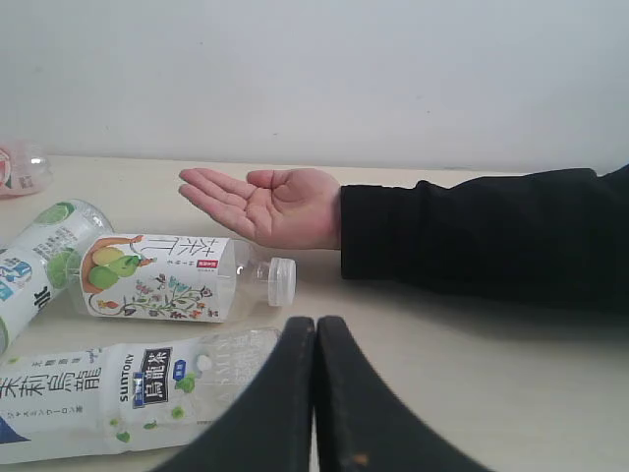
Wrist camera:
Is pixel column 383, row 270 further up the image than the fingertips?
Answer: Yes
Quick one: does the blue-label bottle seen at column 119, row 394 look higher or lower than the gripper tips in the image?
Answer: Lower
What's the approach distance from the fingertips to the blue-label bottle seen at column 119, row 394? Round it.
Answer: 12 cm
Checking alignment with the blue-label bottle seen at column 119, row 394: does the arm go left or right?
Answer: Left
